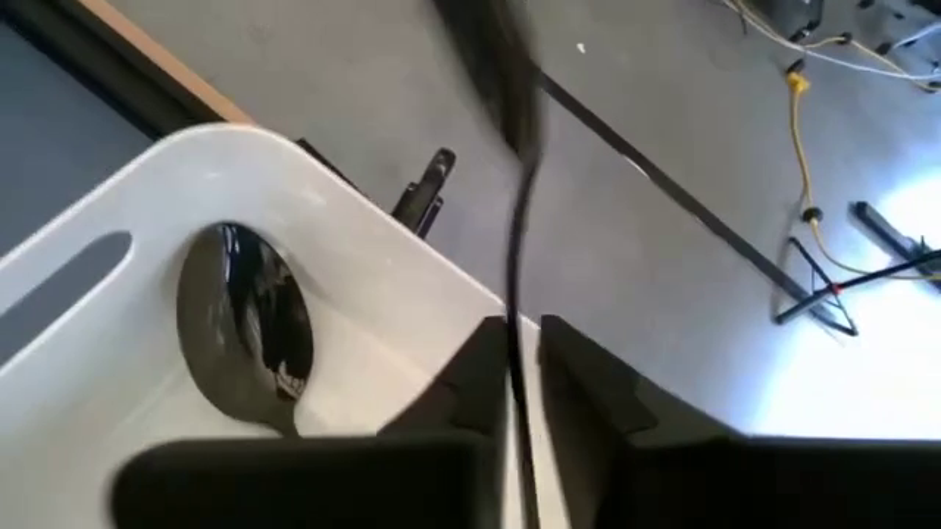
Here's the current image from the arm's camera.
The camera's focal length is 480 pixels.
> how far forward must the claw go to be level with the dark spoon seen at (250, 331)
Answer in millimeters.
It's 48 millimeters.
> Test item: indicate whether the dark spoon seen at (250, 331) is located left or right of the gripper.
I'd say left.
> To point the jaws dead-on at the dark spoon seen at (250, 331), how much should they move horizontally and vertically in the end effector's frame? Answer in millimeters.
It's 84 millimeters to the left and 22 millimeters down.
